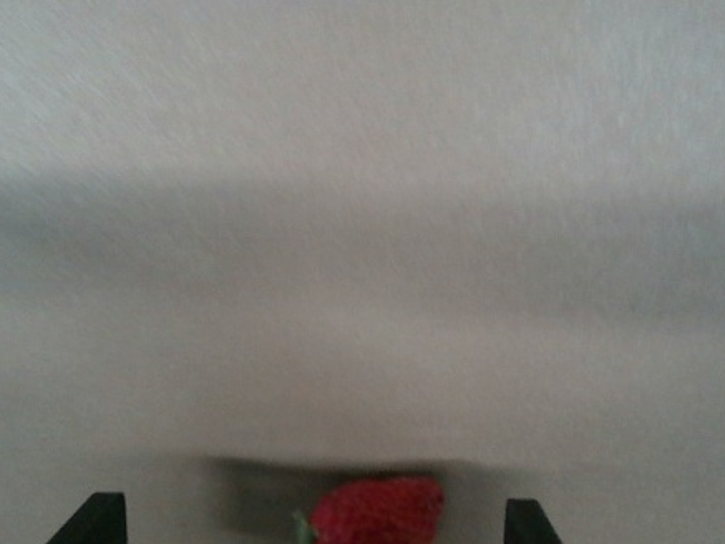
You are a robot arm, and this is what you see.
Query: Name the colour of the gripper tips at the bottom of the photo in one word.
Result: Black
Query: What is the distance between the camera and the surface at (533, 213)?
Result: 15.4 centimetres
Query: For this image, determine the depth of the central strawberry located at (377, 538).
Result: 14.7 centimetres
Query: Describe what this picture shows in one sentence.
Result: A red strawberry with a bit of green at its left end sits at the bottom of the view between two dark gripper tips, against a plain, blurry greyish-beige surface.
